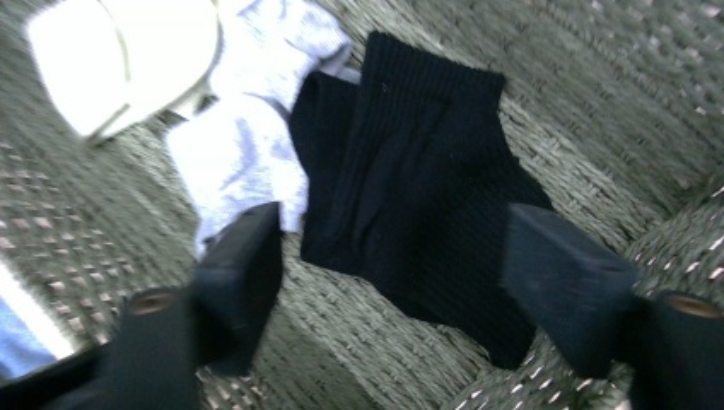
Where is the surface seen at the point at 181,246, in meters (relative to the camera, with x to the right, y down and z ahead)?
(-0.107, 0.025, 0.220)

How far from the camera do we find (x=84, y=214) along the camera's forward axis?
0.735 feet

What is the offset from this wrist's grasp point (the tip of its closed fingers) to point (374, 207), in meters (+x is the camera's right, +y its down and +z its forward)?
(-0.003, -0.005, 0.058)

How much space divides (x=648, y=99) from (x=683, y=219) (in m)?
0.06

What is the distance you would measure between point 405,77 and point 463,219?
71 millimetres

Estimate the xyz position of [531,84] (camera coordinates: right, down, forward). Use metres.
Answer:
(0.083, -0.058, 0.180)

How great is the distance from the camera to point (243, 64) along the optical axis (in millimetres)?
190

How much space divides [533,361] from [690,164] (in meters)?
0.12

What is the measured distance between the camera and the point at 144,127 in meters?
0.22

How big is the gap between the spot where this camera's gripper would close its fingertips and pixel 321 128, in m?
0.06

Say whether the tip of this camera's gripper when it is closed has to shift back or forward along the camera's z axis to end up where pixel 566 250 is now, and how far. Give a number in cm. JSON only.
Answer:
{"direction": "back", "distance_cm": 4.0}

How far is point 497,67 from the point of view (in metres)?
0.18

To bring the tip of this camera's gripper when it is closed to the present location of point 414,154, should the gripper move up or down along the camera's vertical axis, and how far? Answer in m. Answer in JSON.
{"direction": "up", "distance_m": 0.029}

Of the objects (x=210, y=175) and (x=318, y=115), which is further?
(x=210, y=175)

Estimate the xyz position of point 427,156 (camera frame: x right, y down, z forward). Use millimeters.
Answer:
(31, -23, 173)

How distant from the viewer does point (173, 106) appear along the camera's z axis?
0.676 ft

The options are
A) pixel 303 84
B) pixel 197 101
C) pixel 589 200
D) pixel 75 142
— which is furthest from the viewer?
pixel 75 142

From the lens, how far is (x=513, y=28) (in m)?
0.18

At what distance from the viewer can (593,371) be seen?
0.229 feet

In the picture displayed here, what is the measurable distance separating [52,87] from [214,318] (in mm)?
231

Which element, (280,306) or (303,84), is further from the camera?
(280,306)

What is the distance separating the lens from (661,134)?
0.17m

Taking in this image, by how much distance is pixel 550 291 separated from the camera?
7.8 centimetres

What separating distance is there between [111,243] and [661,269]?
275mm

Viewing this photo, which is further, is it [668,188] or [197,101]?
[197,101]

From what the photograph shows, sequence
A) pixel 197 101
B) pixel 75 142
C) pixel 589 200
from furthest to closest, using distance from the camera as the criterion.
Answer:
pixel 75 142 → pixel 197 101 → pixel 589 200

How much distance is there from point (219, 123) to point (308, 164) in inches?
2.17
